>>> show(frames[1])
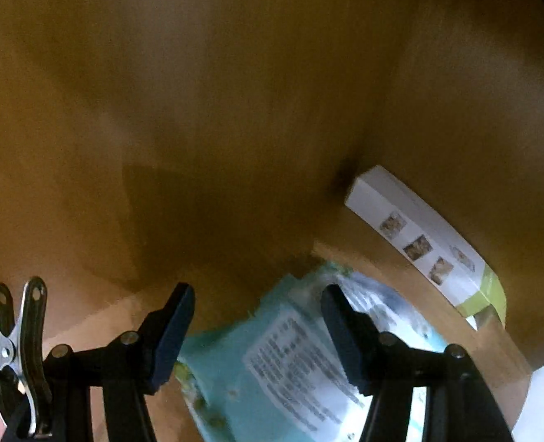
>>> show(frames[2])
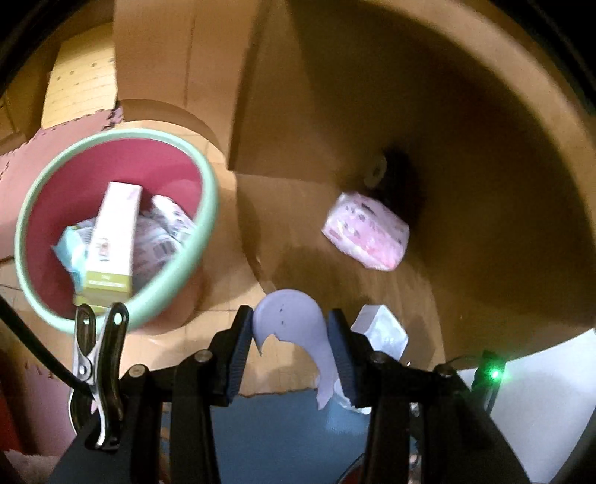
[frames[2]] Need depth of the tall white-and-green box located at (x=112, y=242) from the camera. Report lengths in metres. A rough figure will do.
0.18

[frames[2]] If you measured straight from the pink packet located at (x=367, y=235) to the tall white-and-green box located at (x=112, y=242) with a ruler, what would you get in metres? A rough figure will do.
0.34

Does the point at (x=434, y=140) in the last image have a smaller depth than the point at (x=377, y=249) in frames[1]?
no

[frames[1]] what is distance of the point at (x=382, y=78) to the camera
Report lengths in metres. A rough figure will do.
0.18

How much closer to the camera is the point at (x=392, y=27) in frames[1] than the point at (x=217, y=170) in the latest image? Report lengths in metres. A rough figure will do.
0.36

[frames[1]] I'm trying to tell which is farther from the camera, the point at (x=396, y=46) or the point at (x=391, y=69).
point at (x=391, y=69)

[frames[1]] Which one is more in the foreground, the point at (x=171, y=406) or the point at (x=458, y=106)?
point at (x=171, y=406)

